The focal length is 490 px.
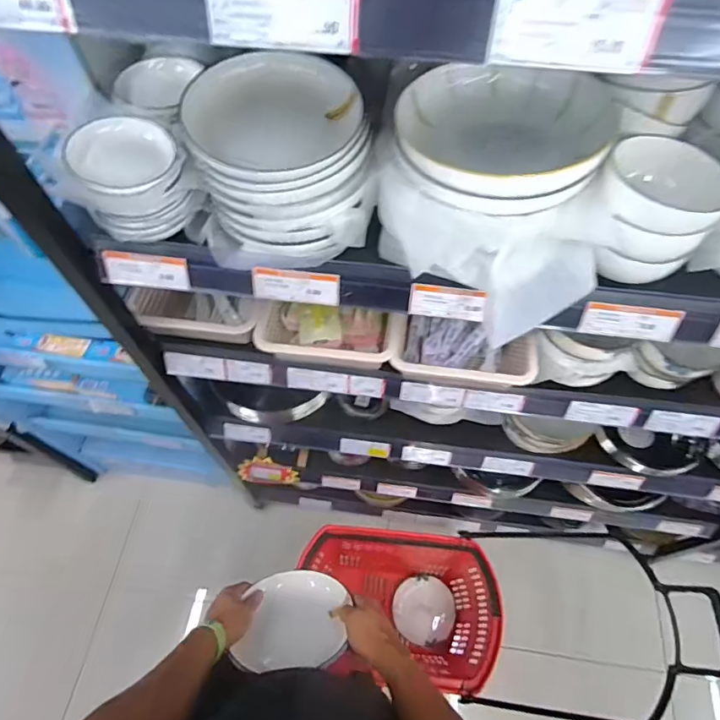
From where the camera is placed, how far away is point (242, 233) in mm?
511

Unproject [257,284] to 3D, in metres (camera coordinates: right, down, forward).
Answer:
(-0.115, -0.084, 0.544)

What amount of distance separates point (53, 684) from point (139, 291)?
138.8cm

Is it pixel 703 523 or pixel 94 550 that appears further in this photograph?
pixel 94 550

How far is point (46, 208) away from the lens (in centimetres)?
49.8

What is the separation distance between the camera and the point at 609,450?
2.989ft

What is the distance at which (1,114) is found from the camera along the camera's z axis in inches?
25.28

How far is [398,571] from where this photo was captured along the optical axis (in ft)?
4.519

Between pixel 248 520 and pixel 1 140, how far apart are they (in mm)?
1487

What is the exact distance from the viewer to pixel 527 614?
1.441m

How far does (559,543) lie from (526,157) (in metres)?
1.275

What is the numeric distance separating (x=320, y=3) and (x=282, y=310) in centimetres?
46.5

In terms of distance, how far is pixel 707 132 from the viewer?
50.0 centimetres

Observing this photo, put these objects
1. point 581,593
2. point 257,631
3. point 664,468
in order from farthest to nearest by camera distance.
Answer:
point 581,593, point 664,468, point 257,631

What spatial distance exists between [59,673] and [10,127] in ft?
4.966

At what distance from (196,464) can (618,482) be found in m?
1.285

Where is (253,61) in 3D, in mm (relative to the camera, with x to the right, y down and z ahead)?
(-107, -301, 495)

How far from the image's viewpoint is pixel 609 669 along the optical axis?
112.6 centimetres

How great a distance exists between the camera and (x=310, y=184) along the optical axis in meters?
0.475

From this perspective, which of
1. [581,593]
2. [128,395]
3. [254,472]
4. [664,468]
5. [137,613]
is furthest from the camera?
[137,613]

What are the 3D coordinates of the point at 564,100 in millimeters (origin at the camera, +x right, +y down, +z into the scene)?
(208, -265, 500)

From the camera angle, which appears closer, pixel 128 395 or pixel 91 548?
pixel 128 395

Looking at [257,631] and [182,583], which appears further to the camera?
[182,583]
